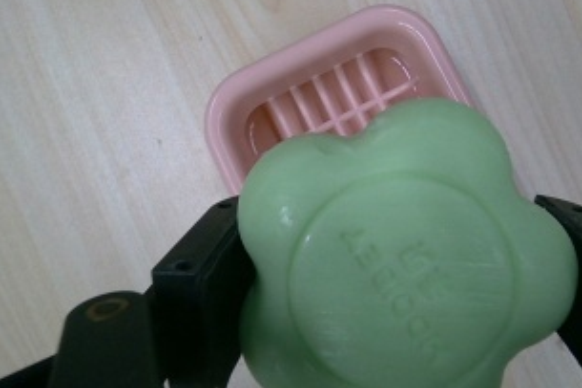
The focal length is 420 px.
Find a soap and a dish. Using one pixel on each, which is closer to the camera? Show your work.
Soap: pixel (405, 270), depth ≈ 6.7 cm
Dish: pixel (237, 104), depth ≈ 13.8 cm
Comparison: 6.7 < 13.8
Closer to the camera: soap
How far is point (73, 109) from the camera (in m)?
0.170
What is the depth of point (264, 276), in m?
0.072
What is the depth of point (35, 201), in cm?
17.0
